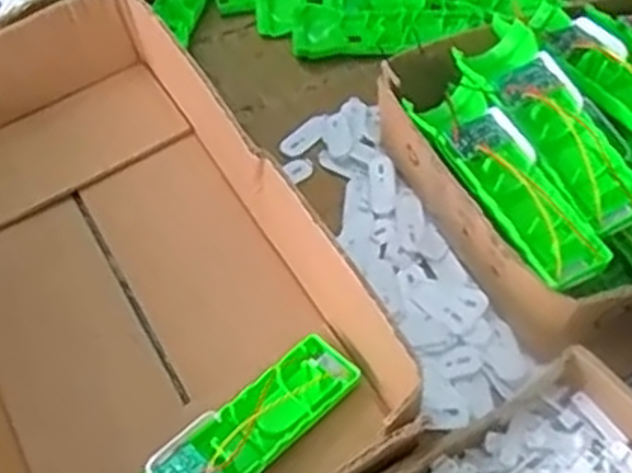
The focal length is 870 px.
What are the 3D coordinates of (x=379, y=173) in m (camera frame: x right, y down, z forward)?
(0.046, -0.045, 0.626)

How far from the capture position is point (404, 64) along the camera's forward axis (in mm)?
598

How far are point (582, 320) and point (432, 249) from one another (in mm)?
121

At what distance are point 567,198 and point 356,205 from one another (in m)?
0.157

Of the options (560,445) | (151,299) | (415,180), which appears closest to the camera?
(560,445)

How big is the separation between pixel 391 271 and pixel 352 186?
8.1 cm

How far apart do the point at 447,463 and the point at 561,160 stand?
7.66 inches

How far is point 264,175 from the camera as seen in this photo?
566 millimetres

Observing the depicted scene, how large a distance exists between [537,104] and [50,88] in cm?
38.0

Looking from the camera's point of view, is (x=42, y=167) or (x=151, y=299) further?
(x=151, y=299)

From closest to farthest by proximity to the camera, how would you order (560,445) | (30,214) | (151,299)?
1. (560,445)
2. (30,214)
3. (151,299)

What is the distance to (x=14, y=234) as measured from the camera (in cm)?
63.9

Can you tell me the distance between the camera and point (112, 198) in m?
0.778

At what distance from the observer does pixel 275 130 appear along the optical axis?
680mm

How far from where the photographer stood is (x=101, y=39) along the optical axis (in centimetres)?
68.2

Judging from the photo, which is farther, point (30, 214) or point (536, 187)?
point (30, 214)

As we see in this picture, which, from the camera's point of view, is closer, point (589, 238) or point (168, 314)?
point (589, 238)

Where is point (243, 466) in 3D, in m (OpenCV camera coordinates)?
(-0.040, 0.126, 0.474)

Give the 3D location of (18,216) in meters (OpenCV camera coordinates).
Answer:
(-0.218, -0.015, 0.637)

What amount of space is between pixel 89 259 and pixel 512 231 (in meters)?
0.329

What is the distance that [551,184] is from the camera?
0.527 m

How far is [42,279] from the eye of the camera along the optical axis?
657mm

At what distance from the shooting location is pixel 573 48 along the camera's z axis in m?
0.579
